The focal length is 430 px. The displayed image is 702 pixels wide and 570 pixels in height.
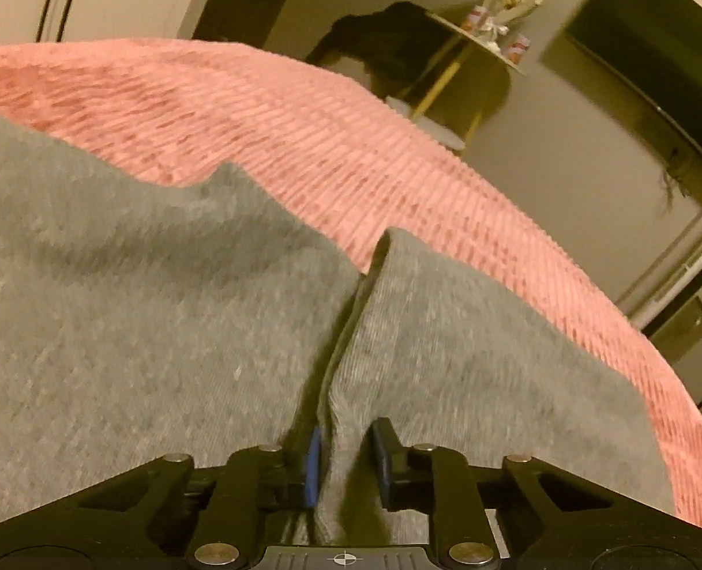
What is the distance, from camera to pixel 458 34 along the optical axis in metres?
1.491

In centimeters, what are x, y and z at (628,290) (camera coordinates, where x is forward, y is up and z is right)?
(165.6, 0.0, 123.9)

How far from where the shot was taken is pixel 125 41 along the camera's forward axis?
390mm

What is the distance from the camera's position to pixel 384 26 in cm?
165.2

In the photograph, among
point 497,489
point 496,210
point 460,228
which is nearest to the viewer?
point 497,489

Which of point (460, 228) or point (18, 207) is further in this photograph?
point (460, 228)

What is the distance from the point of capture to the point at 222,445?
14.1 cm

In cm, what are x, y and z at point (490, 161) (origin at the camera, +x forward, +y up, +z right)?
(185.7, 57.2, 63.0)

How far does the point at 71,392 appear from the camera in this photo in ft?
0.411

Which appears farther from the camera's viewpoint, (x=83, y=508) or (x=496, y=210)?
(x=496, y=210)

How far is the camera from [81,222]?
0.161 metres

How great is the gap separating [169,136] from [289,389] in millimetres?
221

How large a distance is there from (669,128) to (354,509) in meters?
1.970

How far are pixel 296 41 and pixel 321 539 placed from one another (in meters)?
2.633

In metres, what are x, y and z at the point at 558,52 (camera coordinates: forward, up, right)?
(1.539, 1.034, 0.897)

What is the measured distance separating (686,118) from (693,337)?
2.827 feet

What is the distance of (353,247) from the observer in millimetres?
293

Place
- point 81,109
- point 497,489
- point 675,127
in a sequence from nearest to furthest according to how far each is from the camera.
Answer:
point 497,489
point 81,109
point 675,127

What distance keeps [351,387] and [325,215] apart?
0.610 ft

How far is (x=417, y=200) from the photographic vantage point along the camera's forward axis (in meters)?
0.398

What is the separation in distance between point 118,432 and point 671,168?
6.573ft

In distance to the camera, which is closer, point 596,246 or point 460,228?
point 460,228

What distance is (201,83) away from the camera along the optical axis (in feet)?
1.224
